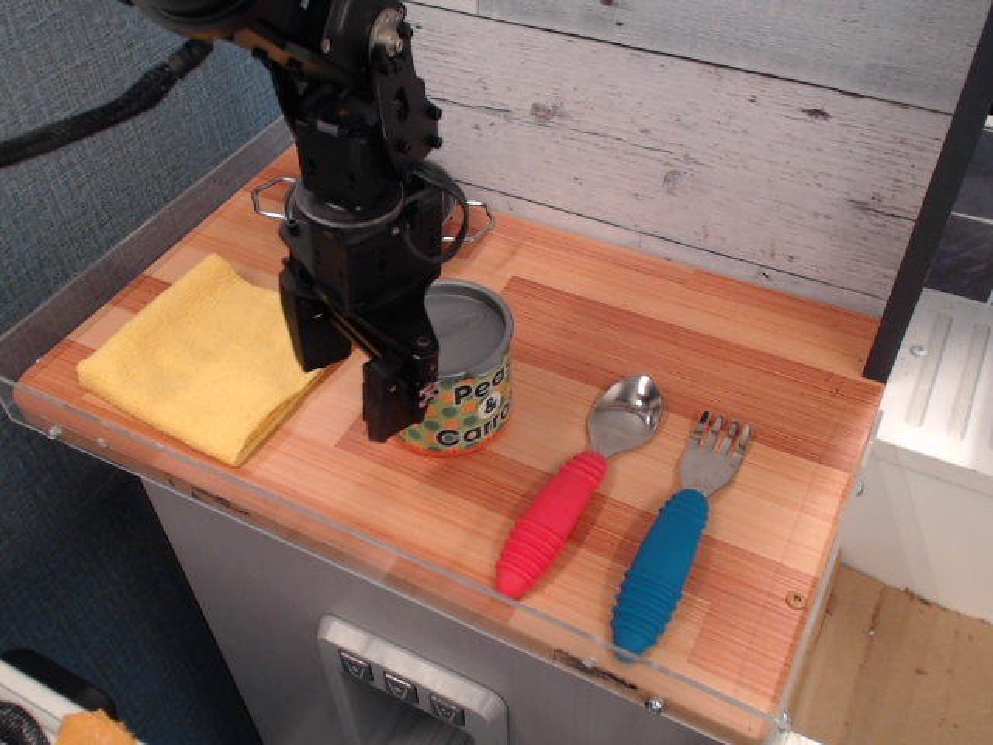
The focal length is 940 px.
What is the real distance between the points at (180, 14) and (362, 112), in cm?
10.4
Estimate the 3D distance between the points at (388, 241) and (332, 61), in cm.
9.6
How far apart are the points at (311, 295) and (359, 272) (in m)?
0.057
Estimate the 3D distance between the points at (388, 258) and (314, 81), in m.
0.071
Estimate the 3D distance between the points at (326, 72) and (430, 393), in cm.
13.9
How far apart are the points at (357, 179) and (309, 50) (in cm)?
7.0
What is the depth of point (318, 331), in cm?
42.9
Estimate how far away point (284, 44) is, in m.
0.265
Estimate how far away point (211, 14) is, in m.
0.229
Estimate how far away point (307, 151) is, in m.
0.336
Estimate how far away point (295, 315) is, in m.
0.414
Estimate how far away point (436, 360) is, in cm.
38.6
